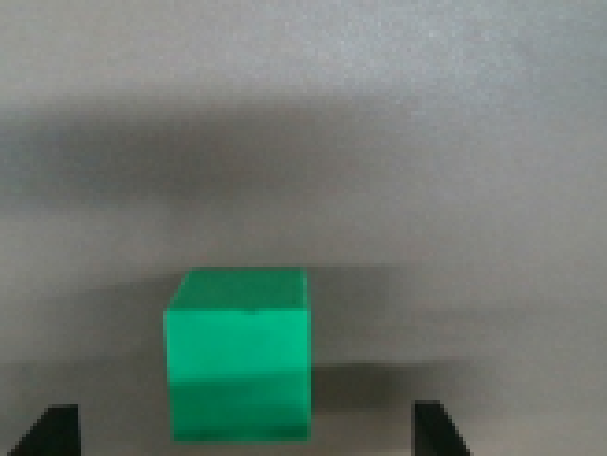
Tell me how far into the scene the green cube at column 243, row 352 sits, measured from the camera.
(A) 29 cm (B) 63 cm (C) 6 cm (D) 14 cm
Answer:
(D) 14 cm
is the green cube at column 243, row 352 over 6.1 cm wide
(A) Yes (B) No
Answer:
(B) No
